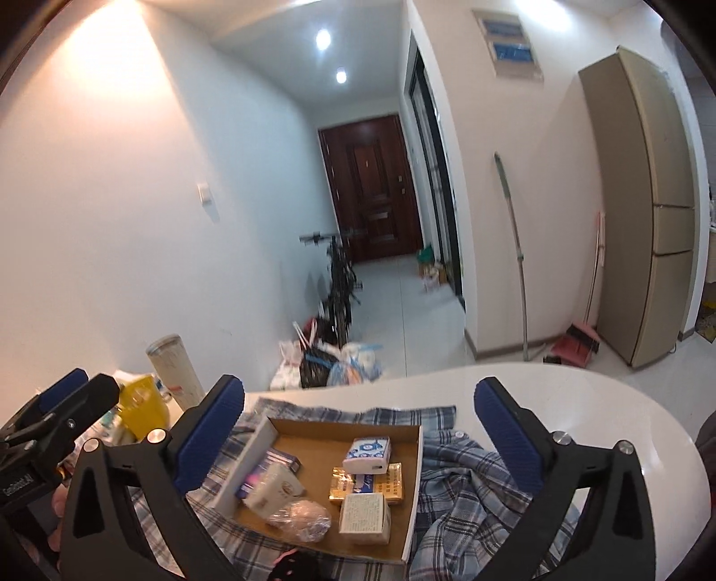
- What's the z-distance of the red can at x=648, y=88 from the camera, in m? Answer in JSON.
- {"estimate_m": null}
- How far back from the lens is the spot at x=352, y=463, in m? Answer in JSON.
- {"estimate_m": 0.281}
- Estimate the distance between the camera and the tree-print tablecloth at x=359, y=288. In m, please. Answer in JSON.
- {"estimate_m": null}
